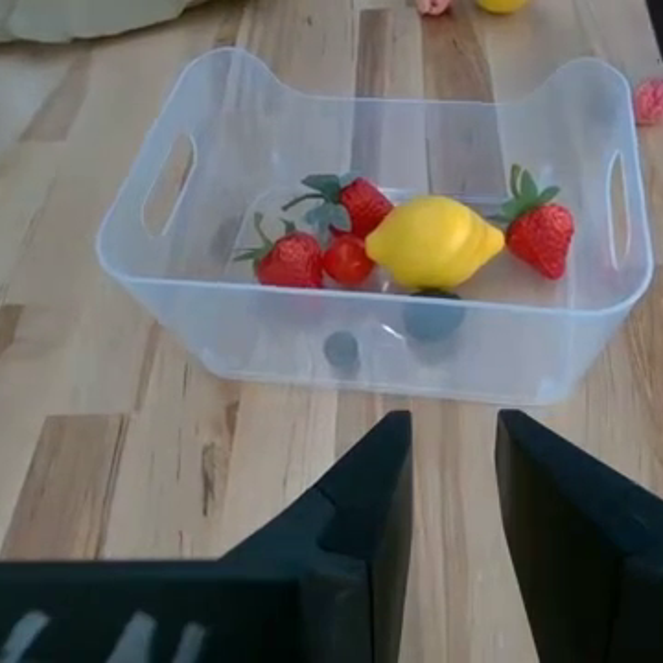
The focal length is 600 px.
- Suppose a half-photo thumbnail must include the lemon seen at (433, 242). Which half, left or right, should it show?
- right
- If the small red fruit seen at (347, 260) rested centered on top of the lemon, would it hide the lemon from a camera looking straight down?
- no
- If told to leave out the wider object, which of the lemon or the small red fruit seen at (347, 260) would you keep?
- the small red fruit
